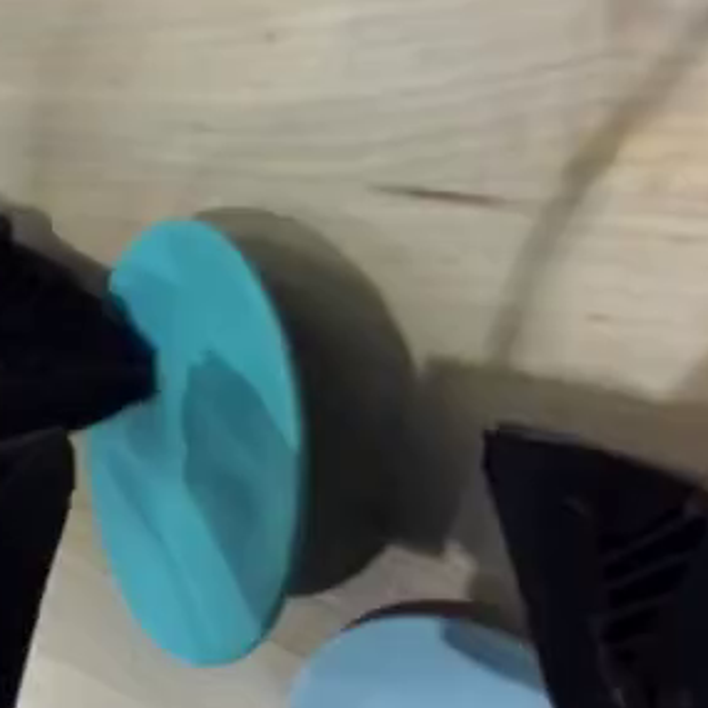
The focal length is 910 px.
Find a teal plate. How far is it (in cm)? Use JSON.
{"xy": [197, 453], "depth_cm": 23.4}
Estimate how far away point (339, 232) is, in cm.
22.3
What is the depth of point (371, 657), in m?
0.24
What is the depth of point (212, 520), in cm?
23.0
